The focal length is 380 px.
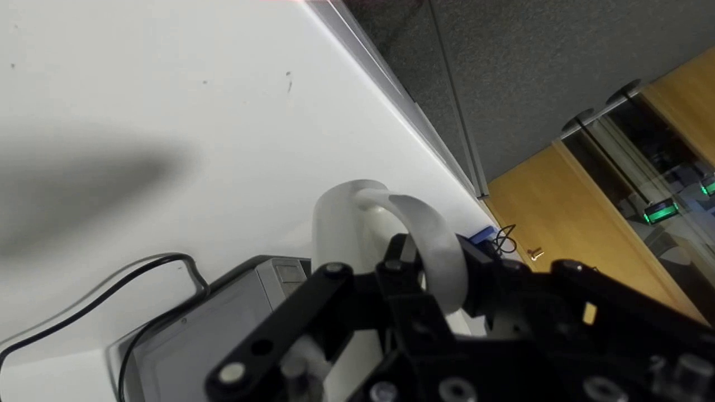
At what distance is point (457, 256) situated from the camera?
0.474 ft

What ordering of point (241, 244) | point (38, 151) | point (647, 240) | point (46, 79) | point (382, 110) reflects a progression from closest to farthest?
1. point (46, 79)
2. point (38, 151)
3. point (382, 110)
4. point (241, 244)
5. point (647, 240)

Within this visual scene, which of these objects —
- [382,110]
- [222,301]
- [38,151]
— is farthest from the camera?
[222,301]

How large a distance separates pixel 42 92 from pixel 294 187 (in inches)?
9.40

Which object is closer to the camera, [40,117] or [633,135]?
[40,117]

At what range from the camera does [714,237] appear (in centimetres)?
361.7

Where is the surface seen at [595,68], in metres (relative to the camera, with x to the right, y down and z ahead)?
(1.853, -1.000, 2.906)

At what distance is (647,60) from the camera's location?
10.543 feet

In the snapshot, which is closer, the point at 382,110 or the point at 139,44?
the point at 139,44

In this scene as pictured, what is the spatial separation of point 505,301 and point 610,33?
121.94 inches

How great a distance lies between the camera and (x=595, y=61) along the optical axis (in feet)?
9.12

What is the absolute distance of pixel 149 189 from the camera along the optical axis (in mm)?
304

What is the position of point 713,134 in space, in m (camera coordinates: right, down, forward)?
(3.293, -0.603, 3.485)

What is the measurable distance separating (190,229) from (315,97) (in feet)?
0.65

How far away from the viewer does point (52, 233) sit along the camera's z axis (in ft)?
0.97

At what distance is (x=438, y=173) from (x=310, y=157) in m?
0.28

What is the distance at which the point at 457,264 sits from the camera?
14.3 cm

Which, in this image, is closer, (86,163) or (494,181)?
(86,163)

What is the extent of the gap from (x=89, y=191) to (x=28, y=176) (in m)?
0.04

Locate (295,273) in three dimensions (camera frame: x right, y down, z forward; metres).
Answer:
(-0.083, 0.107, 0.562)

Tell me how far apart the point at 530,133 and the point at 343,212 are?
12.564 feet

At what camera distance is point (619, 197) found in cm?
390.6

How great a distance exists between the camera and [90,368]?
1.838ft
